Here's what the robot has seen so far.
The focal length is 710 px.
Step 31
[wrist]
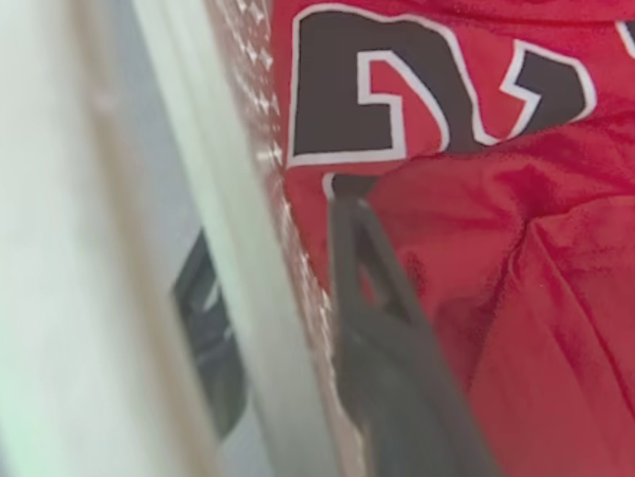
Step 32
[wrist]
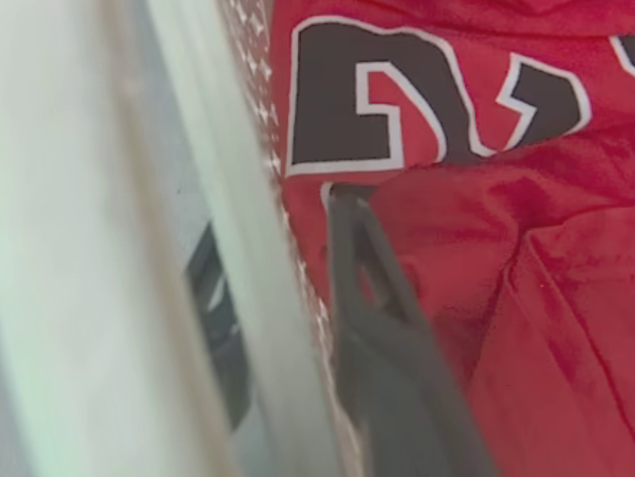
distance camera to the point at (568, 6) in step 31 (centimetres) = 18.0
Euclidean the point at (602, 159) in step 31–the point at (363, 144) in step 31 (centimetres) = 6.5
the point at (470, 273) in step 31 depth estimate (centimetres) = 19.2
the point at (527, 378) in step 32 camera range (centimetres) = 18.3
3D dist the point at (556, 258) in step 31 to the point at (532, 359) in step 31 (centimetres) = 2.7
